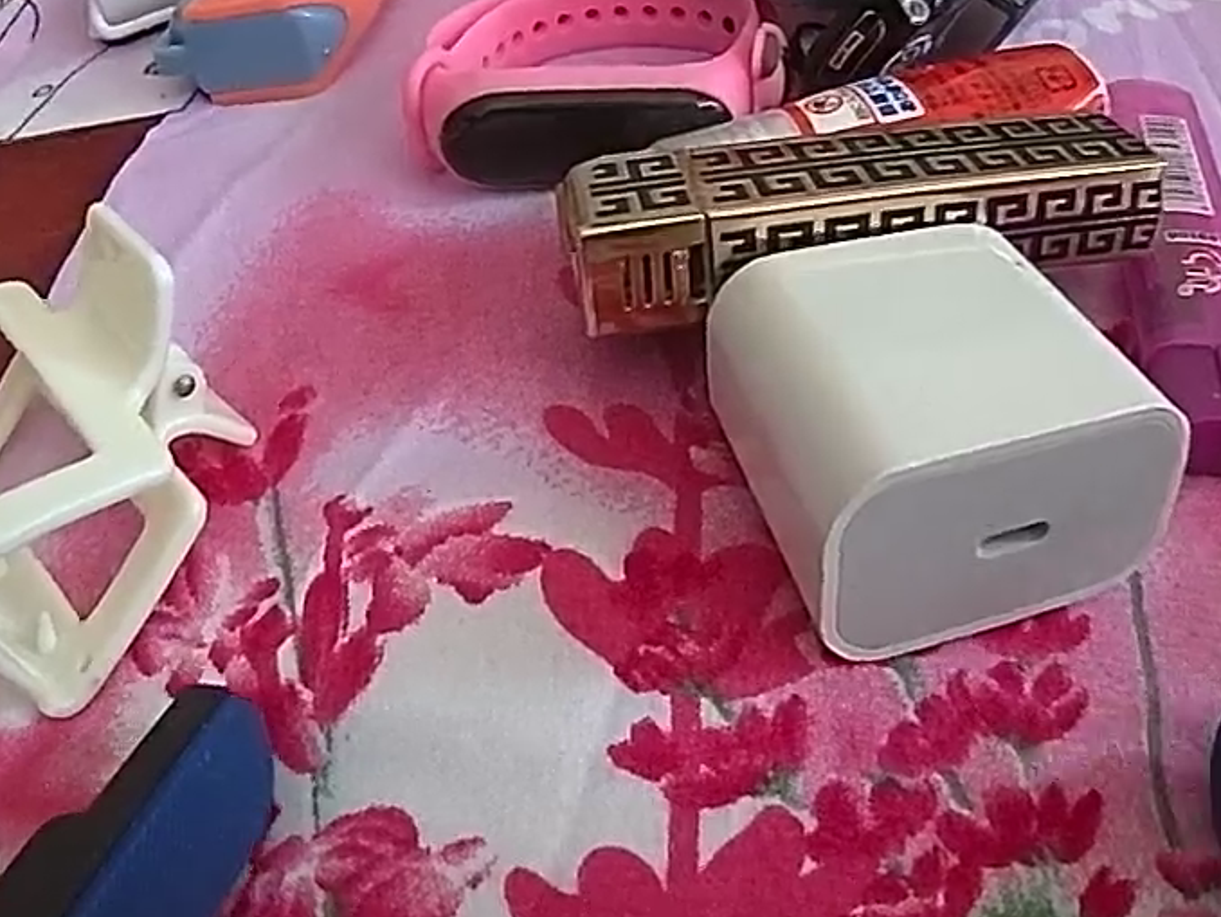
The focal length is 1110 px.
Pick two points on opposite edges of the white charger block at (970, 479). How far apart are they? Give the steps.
True span ≈ 4.7 cm
Edge pixels: (890, 237), (1017, 618)
Apparent span = √((1017 − 890)² + (618 − 237)²) = 402 px
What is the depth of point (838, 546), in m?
0.103
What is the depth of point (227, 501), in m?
0.129
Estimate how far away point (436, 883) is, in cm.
9.7
